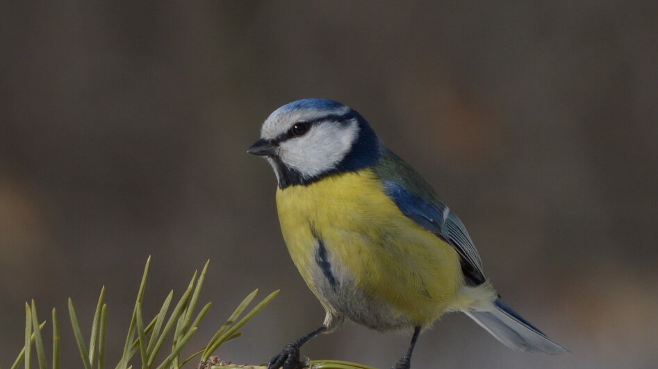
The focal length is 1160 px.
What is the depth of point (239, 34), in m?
0.482
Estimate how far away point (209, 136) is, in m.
0.483
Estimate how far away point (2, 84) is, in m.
0.458
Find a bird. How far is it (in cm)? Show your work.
Pixel: (375, 238)
Opposite edges: (270, 116), (547, 353)
Apparent size = sqrt((547 - 270)**2 + (353 - 116)**2) = 365 px
True size ~ 10.5 cm
Depth = focal length * true size / apparent size = 1160 * 10.5 / 365 = 33.4 cm
